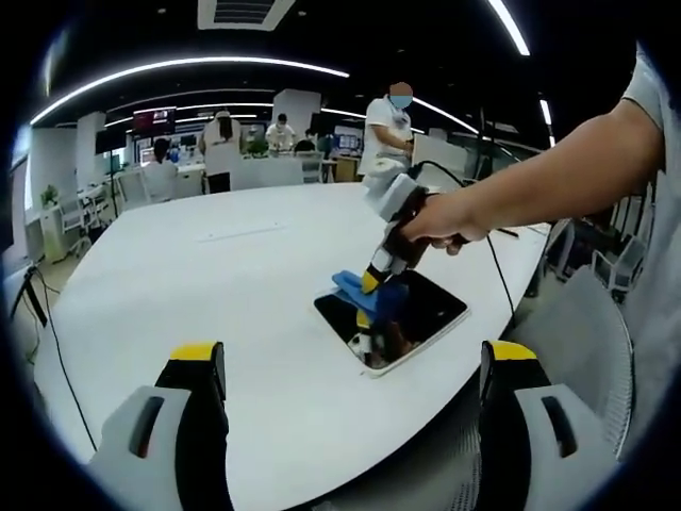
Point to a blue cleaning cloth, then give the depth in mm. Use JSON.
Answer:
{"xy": [354, 289], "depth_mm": 358}

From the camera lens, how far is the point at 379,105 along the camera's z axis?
5.316 ft

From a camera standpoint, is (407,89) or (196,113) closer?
(407,89)

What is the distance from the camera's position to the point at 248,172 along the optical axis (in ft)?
3.867

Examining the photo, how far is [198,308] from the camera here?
0.314 meters

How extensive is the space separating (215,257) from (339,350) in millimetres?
380

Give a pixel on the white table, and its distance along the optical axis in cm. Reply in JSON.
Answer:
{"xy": [213, 287], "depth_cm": 36.9}

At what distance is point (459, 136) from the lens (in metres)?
5.003

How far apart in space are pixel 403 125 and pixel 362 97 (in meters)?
4.535

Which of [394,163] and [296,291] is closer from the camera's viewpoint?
[394,163]

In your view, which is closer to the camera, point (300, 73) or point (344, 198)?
point (344, 198)

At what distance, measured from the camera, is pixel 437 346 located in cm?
29.0

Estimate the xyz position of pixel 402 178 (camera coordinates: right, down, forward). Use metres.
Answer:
(0.066, -0.094, 0.262)

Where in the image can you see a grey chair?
(580, 341)

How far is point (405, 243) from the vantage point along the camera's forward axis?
0.900 ft

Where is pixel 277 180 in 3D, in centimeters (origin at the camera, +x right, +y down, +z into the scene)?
(-44.4, -45.6, 129.2)

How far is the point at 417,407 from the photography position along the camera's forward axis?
0.674 feet

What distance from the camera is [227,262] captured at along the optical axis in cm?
45.6

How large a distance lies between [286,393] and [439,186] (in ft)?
5.460

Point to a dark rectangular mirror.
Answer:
(410, 314)

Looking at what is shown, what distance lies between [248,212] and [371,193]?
0.657 m

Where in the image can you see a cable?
(505, 286)
